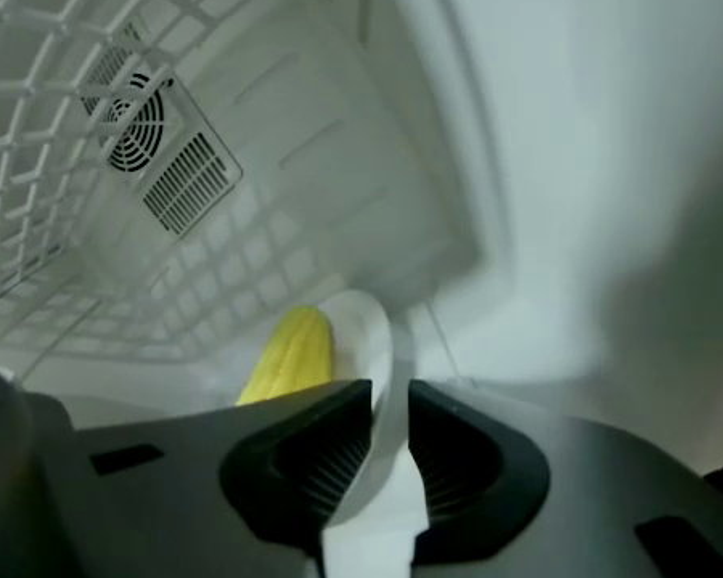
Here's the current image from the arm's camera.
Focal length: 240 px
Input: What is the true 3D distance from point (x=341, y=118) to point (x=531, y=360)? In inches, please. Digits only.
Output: 7.4
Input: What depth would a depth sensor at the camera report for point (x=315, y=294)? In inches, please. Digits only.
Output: 9.0
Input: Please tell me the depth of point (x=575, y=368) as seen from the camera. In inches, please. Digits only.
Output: 2.9
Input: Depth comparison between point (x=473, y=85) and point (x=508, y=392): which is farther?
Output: point (x=508, y=392)
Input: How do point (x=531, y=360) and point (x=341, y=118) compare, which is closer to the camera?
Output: point (x=531, y=360)
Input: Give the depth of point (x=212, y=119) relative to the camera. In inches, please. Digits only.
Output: 5.8
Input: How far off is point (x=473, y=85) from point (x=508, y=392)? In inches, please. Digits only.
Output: 4.8
